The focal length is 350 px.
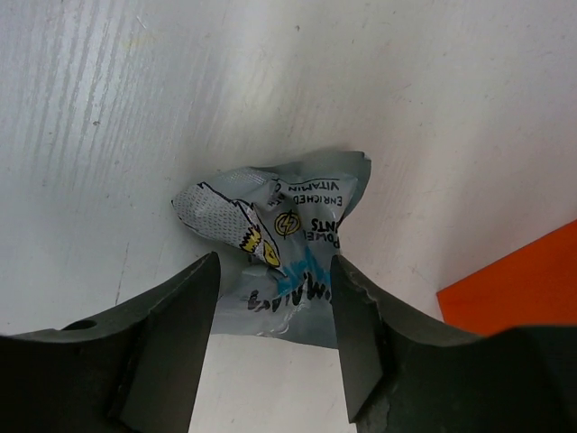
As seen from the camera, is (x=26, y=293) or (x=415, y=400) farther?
(x=26, y=293)

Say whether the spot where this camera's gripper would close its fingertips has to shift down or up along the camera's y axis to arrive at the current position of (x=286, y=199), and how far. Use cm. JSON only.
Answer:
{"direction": "up", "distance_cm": 2.6}

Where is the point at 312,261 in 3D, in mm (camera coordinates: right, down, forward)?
(10, 17, 154)

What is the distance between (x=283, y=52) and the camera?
0.140 meters

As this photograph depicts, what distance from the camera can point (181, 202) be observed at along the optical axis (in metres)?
0.141

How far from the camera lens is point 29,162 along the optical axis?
134 mm

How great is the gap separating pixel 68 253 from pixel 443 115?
178 mm

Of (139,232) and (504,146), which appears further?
(504,146)

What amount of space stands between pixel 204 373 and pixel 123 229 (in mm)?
88

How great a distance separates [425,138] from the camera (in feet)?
0.543

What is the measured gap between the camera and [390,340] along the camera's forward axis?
0.210ft

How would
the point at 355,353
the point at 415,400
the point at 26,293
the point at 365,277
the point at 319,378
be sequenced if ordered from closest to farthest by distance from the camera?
the point at 415,400 → the point at 355,353 → the point at 365,277 → the point at 26,293 → the point at 319,378

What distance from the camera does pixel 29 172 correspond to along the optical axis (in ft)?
0.443

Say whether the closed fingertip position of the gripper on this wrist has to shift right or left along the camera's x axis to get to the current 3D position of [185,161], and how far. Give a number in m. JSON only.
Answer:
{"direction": "left", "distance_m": 0.037}

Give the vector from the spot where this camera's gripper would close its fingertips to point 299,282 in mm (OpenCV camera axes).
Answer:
(11, 10, 6)

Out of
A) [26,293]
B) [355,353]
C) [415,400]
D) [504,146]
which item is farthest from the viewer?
[504,146]

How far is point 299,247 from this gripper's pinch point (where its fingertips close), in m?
0.013

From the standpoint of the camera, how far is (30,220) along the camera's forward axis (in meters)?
0.141

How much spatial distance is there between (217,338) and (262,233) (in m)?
0.072

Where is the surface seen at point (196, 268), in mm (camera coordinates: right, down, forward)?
(-31, 16, 120)

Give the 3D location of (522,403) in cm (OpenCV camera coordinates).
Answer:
(2.2, 1.7, 3.2)

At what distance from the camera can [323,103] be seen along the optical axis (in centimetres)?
15.0

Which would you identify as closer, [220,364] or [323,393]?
[220,364]

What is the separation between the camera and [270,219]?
0.146 meters

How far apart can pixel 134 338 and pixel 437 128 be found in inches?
6.08

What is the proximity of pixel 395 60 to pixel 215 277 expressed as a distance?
4.63 inches

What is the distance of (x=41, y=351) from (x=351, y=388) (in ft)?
0.251
